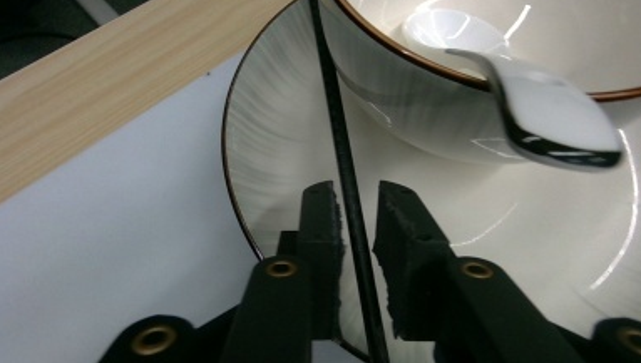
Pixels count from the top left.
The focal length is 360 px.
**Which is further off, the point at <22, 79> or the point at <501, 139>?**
point at <22, 79>

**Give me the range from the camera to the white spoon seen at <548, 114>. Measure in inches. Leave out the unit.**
2.2

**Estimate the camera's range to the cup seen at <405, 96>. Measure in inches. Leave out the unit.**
3.8

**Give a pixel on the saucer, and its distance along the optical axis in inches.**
<288, 114>, 6.0 in

